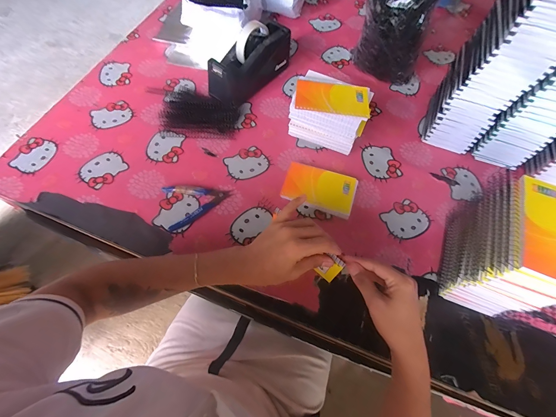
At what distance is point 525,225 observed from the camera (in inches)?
12.83

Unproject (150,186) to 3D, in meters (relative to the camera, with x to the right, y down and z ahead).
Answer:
(-0.241, -0.042, 0.520)

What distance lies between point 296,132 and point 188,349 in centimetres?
47.8

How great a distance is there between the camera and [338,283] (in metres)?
0.45

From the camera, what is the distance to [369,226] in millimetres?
500

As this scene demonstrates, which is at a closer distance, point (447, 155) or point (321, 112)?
point (321, 112)

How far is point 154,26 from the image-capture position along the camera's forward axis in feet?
2.47

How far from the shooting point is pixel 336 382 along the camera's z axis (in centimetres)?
115.7

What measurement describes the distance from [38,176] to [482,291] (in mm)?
761

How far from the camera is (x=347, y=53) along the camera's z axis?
0.73 metres

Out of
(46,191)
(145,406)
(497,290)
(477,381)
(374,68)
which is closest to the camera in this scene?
(145,406)

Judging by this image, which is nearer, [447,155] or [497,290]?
[497,290]

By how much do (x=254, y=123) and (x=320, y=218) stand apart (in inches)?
10.19

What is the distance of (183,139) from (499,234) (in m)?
0.55

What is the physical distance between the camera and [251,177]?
0.54m

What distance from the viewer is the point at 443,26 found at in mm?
846

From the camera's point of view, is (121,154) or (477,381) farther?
(121,154)

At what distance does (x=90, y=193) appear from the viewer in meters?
0.51

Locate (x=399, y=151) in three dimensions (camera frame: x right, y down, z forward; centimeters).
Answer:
(25.6, -11.9, 58.6)

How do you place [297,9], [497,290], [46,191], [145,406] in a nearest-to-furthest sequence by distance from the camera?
[145,406]
[497,290]
[46,191]
[297,9]

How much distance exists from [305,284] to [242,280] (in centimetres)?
13.7

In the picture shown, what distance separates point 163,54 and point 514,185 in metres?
0.77

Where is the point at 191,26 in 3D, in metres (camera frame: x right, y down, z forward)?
(-0.231, -0.483, 0.735)
